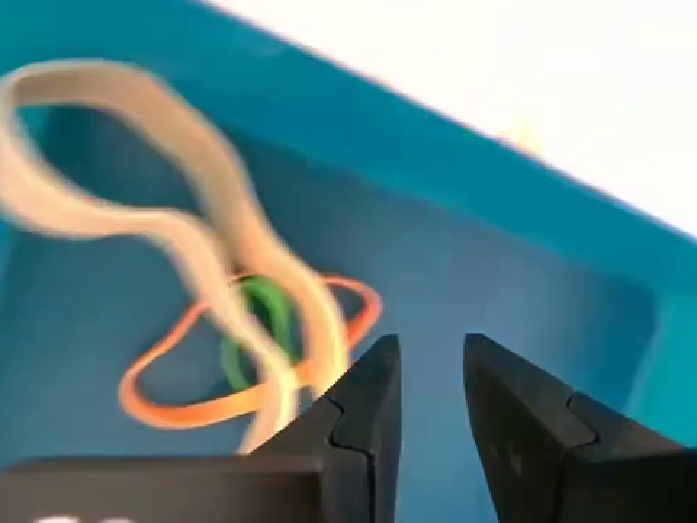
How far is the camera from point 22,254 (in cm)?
12.4

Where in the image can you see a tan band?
[166, 218]

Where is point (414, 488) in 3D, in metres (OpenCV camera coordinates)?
(0.025, 0.086, 0.174)

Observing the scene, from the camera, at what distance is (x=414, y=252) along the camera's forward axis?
0.155m

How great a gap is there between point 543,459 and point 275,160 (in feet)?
0.344

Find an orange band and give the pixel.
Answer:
(172, 385)

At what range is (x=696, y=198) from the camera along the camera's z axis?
187mm

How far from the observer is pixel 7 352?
0.128 meters

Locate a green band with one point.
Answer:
[280, 313]

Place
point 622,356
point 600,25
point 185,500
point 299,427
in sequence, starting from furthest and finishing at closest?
point 622,356, point 600,25, point 299,427, point 185,500

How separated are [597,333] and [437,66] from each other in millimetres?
123

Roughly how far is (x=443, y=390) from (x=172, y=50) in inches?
5.27

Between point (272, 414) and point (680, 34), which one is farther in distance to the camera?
point (680, 34)

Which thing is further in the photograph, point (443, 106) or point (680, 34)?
point (680, 34)

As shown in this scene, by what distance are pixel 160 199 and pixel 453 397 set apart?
0.118 meters

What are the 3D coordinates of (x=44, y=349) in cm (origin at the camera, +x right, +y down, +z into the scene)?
(-8.0, 2.3, 13.0)

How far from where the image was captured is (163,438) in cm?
14.4

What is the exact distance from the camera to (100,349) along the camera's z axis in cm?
13.4

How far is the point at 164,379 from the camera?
0.140 m

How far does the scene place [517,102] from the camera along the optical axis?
15.5 cm
